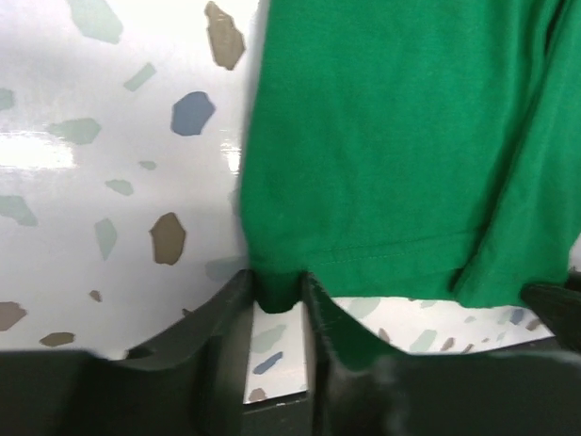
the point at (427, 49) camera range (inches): 5.7
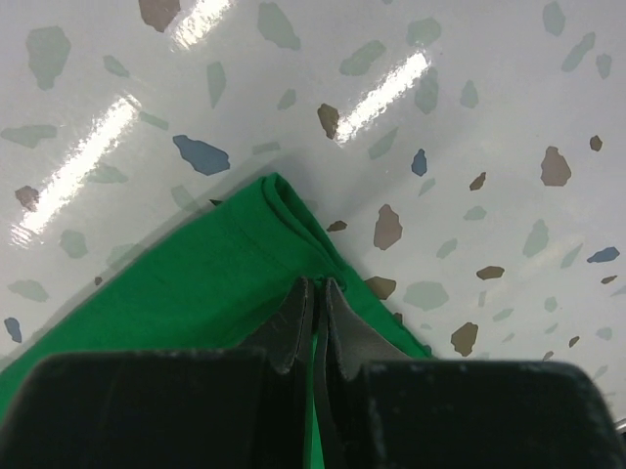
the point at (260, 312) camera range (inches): 7.1
